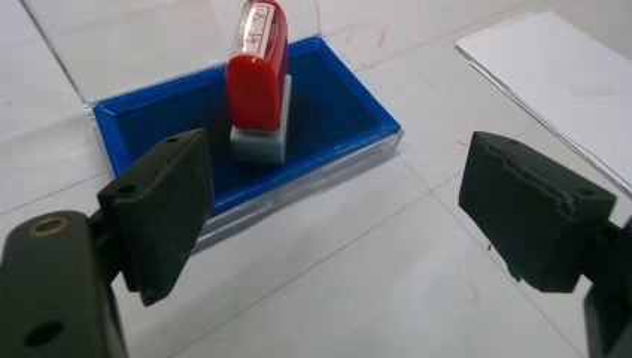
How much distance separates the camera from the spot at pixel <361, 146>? 16.1 cm, roughly.
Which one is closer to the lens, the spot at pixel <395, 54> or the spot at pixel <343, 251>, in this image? The spot at pixel <343, 251> is closer.
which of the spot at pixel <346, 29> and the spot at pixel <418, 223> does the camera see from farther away The farther one is the spot at pixel <346, 29>.
